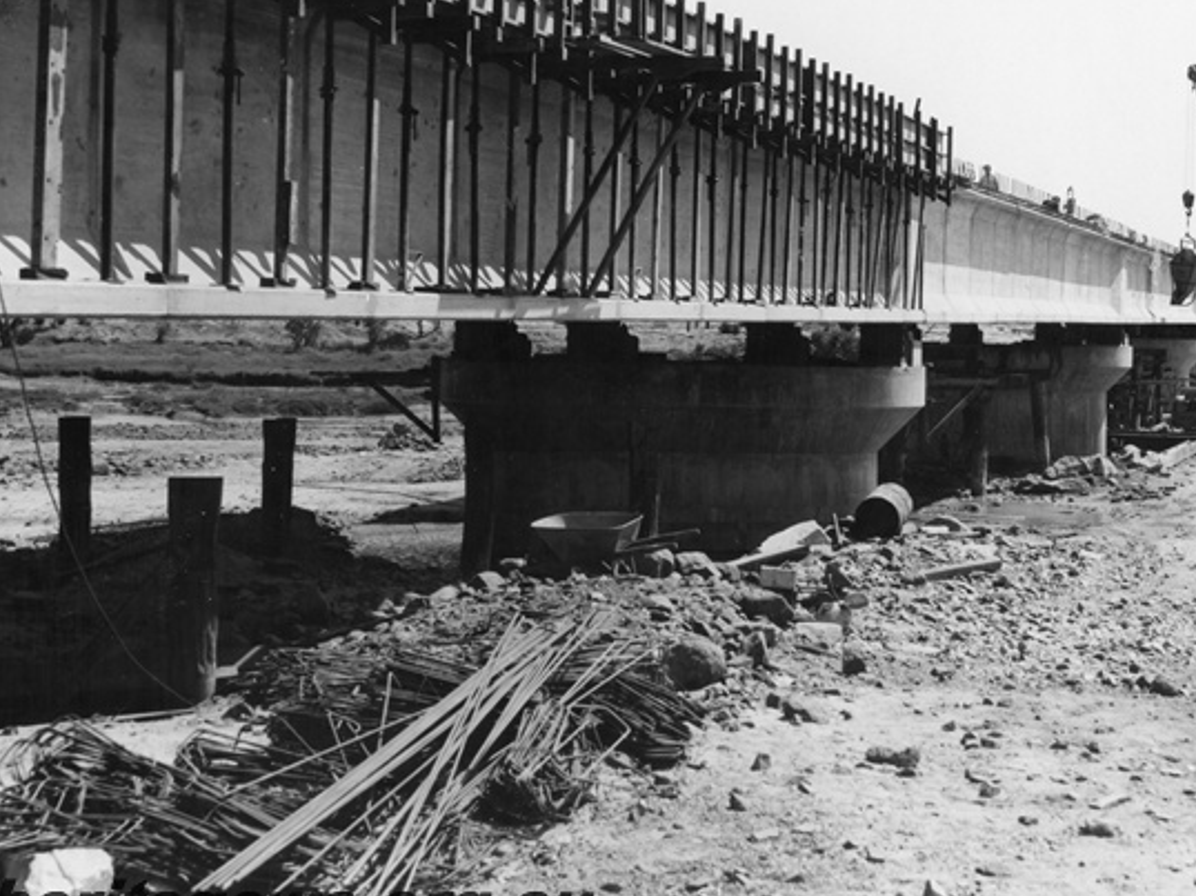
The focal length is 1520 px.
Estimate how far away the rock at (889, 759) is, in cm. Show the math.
Edge pixels: (864, 759), (921, 759)
Real size ≈ 39.5 cm
Apparent size = 921 - 864 = 57 px
Depth = focal length × real size / apparent size = 1520 × 39.5 / 57 = 1053.3 cm
